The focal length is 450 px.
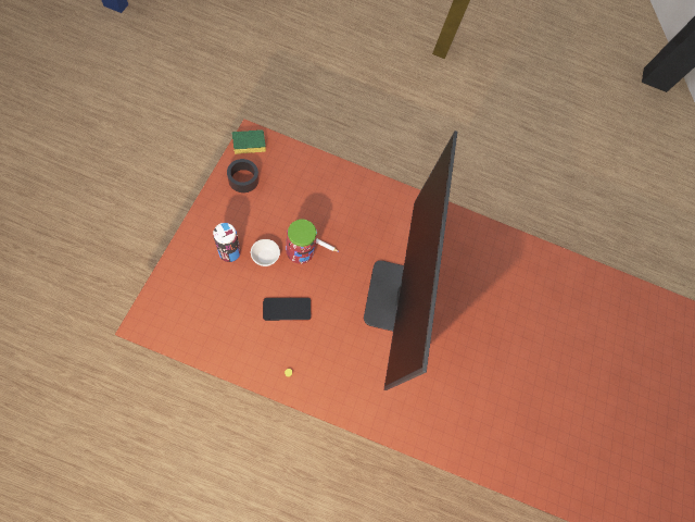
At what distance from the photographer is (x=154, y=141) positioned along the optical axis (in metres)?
2.333

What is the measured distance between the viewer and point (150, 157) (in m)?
2.298

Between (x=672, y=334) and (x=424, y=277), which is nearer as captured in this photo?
(x=424, y=277)

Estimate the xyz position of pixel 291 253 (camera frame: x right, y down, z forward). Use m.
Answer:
(-0.169, -0.021, 1.365)

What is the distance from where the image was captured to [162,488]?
70.08 inches

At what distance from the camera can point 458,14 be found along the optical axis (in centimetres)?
253.0

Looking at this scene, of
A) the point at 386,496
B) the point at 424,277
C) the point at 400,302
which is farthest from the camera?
the point at 386,496

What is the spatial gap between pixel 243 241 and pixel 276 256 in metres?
0.116

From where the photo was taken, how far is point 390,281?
4.704 feet

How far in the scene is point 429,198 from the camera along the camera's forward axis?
1.224m

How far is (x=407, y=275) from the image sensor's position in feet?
4.166

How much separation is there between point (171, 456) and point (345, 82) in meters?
2.129

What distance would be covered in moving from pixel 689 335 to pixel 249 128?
5.429ft

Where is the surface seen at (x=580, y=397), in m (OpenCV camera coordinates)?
(0.717, 0.419, 1.391)

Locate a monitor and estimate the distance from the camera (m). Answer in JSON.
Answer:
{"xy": [414, 278], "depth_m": 1.172}

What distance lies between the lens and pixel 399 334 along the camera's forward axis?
119.7 centimetres

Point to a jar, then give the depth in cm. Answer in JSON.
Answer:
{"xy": [301, 241], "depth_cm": 129.1}

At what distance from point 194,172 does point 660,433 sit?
7.197 feet

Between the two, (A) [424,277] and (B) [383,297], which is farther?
(B) [383,297]
